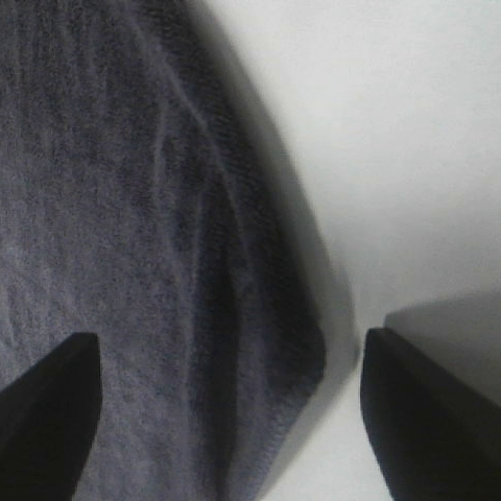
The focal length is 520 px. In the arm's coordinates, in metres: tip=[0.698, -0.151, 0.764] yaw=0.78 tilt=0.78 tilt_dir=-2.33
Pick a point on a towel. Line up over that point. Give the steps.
Towel: at (113, 216)
Where the gripper would land: (308, 318)
Offset right in the picture ≈ -0.093 m
Offset up in the picture ≈ 0.004 m
Picture right, in the arm's axes = (cos(yaw), sin(yaw)) = (cos(0.78), sin(0.78)) = (0.711, 0.703)
Picture up, in the arm's axes = (-sin(yaw), cos(yaw)) = (-0.703, 0.711)
Move = offset right × picture right + offset up × picture up = -0.093 × (0.711, 0.703) + 0.004 × (-0.703, 0.711) = (-0.069, -0.063) m
Goal = tip + move = (0.698, -0.151) + (-0.069, -0.063) = (0.629, -0.214) m
Length of the move = √((-0.069)² + (-0.063)²) = 0.093 m
Already lined up (within 0.02 m)? 0.093 ≥ 0.02, so no
